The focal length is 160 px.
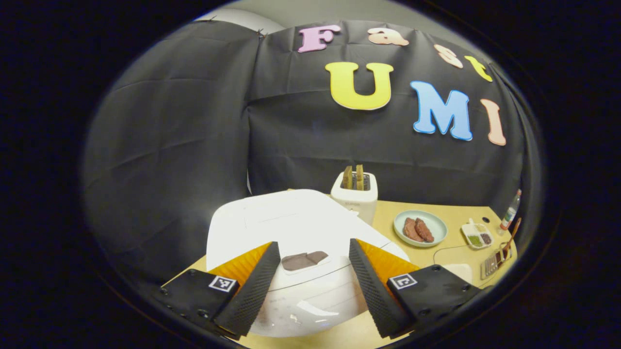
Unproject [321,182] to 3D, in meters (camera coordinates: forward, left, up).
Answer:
(0.835, -0.059, -0.039)

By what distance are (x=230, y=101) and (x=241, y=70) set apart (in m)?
0.301

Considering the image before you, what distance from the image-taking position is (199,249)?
66.8 centimetres

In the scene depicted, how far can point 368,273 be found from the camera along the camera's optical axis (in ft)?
0.269

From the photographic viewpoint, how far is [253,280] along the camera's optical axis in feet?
0.244

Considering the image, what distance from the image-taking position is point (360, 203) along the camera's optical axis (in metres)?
0.414

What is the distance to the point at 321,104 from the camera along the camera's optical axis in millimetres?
711

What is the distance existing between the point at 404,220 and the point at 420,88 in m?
0.690

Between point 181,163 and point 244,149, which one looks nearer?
point 181,163

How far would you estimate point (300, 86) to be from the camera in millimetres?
723

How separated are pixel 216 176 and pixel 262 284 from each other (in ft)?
2.881

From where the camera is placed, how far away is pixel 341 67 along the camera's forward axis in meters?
0.604

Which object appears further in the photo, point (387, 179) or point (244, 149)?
point (244, 149)

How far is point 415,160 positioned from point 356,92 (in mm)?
466

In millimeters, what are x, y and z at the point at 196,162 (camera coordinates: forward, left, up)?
(657, 601, 85)

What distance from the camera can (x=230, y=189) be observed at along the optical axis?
0.892 meters

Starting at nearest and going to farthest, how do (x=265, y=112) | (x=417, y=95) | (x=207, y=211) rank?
(x=417, y=95) < (x=207, y=211) < (x=265, y=112)
